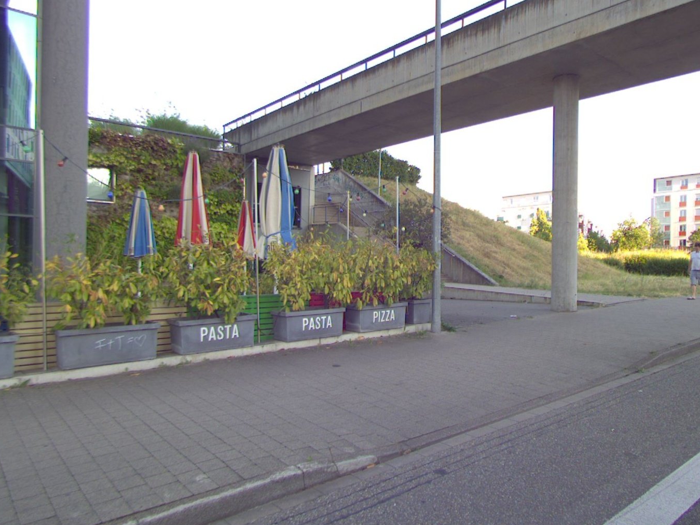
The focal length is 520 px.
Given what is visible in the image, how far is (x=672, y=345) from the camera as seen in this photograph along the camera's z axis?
7.45m

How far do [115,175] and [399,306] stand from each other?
14.4m

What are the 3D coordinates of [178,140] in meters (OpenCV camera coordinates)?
(-7.61, -5.24, 23.54)

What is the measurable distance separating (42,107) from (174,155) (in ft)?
41.8

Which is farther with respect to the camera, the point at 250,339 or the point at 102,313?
the point at 250,339

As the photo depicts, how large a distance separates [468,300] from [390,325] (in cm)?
744

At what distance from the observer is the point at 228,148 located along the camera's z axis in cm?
2329

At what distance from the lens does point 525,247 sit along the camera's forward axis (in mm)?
27527

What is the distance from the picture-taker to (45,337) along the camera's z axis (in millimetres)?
5848

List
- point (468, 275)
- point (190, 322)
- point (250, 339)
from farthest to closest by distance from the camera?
point (468, 275)
point (250, 339)
point (190, 322)

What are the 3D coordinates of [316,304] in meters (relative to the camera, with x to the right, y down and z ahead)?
(-0.51, 0.63, 8.10)

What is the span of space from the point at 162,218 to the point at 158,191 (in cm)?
98

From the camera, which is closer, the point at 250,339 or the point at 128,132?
the point at 250,339

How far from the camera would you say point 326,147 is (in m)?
20.8

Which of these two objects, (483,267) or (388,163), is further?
(388,163)

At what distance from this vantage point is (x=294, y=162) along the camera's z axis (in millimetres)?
23881

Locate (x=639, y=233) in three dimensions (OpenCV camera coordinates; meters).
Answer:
(38.91, -3.77, 66.44)

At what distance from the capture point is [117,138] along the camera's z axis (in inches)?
746

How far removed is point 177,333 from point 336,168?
74.2ft

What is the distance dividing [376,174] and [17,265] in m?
25.0

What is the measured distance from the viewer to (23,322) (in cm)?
594

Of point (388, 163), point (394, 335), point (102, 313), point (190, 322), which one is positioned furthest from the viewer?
point (388, 163)

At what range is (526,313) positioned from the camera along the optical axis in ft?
36.4
